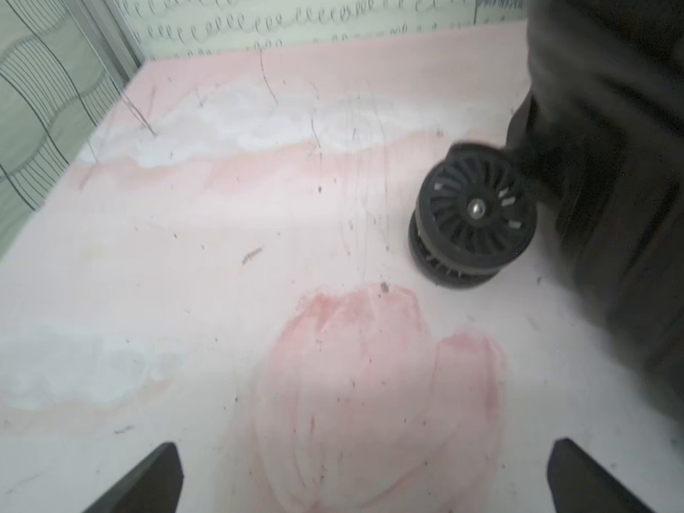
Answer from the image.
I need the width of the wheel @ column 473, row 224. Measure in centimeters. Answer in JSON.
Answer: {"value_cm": 6.2}
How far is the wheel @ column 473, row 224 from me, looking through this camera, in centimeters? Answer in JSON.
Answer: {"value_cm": 15.7}
